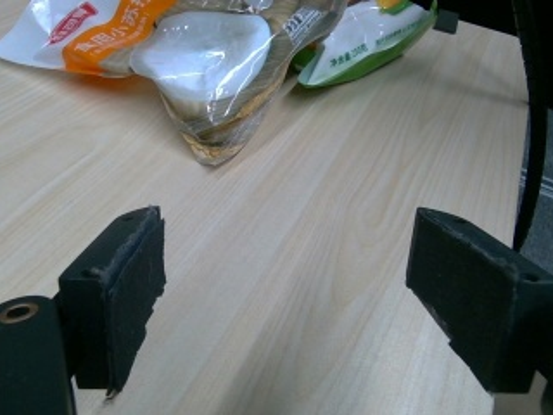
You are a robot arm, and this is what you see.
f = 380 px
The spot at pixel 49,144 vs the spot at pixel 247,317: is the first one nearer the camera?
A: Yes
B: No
B
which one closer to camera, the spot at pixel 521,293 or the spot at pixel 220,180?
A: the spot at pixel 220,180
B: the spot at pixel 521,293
B
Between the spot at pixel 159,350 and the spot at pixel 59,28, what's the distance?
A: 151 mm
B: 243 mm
B
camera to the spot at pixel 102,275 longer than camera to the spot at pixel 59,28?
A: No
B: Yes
A
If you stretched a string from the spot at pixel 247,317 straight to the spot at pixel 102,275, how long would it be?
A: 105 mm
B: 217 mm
A
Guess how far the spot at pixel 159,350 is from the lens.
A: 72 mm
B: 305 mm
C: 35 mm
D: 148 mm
D
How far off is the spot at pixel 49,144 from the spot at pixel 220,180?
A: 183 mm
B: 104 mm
B
